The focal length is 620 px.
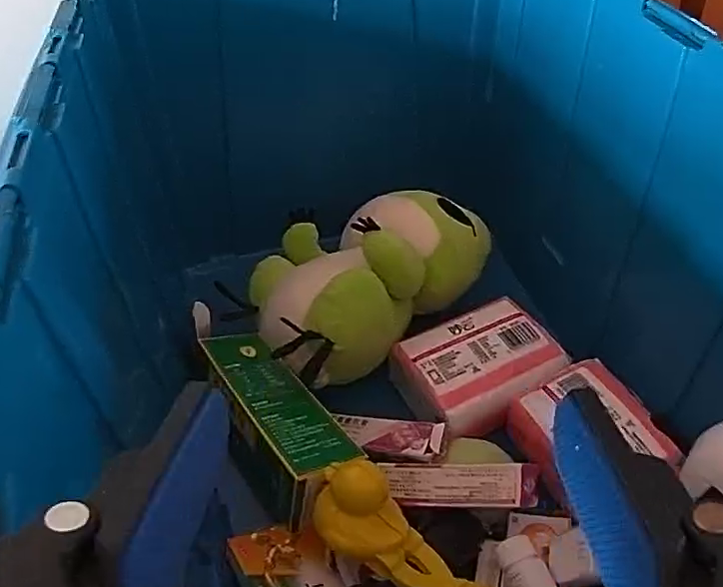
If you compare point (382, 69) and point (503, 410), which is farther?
point (382, 69)

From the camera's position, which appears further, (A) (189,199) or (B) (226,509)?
(A) (189,199)

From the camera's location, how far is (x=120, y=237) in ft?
1.116

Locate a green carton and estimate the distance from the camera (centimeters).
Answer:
(279, 426), 38.1 centimeters

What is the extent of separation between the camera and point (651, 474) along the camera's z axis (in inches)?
3.48

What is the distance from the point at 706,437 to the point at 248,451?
28.8cm

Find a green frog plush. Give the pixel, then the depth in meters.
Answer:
(378, 277), 0.449 meters

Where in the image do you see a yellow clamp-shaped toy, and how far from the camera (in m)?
(408, 546), 0.330 m

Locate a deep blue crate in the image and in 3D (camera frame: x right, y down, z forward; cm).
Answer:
[289, 122], at (-6.5, -15.0, 52.6)

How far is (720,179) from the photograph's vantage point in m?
0.320

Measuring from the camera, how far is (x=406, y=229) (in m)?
0.475

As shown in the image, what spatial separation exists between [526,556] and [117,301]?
282 millimetres

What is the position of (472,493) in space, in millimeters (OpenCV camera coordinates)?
(67, 124, 362)

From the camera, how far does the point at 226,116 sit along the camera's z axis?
505 millimetres

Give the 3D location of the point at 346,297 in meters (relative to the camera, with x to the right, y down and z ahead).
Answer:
(-0.011, 0.003, 0.431)

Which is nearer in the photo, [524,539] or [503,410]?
[524,539]

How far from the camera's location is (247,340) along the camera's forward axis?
17.62 inches

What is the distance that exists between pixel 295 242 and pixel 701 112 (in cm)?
33.5

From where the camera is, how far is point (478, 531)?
0.377 metres

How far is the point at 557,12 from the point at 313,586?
449mm

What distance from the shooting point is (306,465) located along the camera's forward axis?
35.3cm
